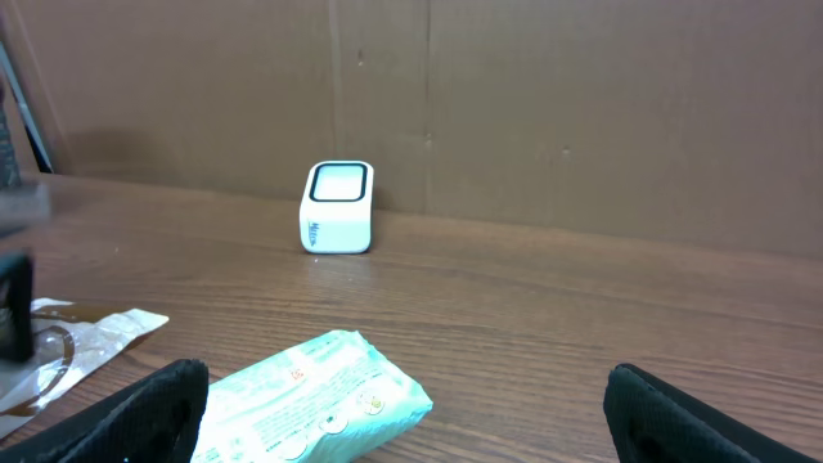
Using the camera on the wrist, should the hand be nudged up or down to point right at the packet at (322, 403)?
Down, in the image.
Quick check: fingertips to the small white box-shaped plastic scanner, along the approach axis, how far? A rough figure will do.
About 0.41 meters.
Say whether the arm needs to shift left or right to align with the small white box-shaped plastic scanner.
Left, judging by the image.
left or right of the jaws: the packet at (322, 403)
Left, as far as I can tell.
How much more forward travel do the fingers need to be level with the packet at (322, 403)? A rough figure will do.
0.07 meters forward.
